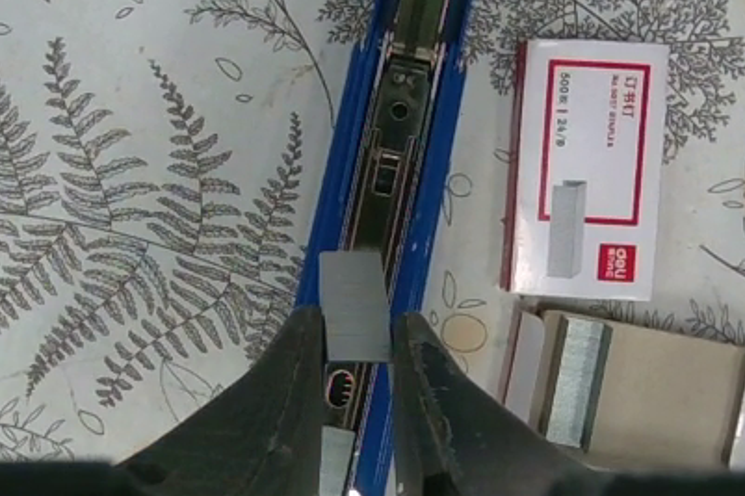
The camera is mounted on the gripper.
Figure out the length of the small white box near <595, 82>. [mm] Answer in JSON. Answer: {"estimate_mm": 67}
Jaw opening for the small white box near <595, 82>, in mm? Answer in JSON. Answer: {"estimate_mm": 39}
